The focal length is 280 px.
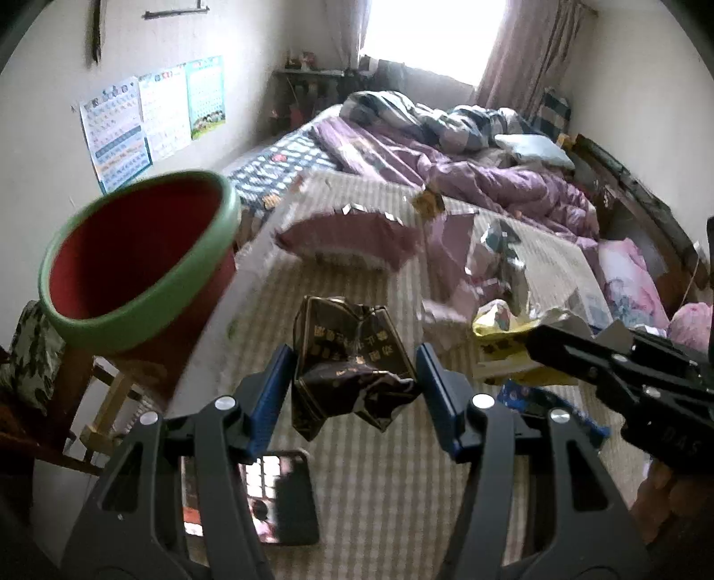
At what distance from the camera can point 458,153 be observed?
130.0 cm

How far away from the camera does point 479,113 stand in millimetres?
1367

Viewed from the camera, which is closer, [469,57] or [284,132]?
[469,57]

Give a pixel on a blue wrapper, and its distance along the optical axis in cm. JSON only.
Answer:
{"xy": [515, 395], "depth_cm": 18.7}

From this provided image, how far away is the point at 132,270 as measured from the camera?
29.0 centimetres

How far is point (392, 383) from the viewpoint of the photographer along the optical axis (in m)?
0.095

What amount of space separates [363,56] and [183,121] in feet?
5.867

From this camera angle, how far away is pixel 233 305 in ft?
0.741

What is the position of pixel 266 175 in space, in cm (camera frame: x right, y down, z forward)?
(-34.4, -40.9, 97.7)

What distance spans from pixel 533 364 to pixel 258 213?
2.823 ft

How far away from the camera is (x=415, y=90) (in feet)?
7.199

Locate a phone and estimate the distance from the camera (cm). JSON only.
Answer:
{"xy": [267, 495], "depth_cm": 12.9}

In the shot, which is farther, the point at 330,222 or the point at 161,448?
the point at 330,222

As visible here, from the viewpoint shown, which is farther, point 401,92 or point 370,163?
point 401,92

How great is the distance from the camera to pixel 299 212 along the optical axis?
0.322 meters

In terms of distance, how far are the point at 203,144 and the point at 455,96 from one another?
2306 millimetres

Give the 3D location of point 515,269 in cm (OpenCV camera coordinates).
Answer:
(17.7, -1.3, 26.8)

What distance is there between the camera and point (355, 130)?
4.344 ft

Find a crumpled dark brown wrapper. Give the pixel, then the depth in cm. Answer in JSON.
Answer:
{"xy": [348, 357], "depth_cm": 10.8}

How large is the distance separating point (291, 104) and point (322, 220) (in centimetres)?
278.9
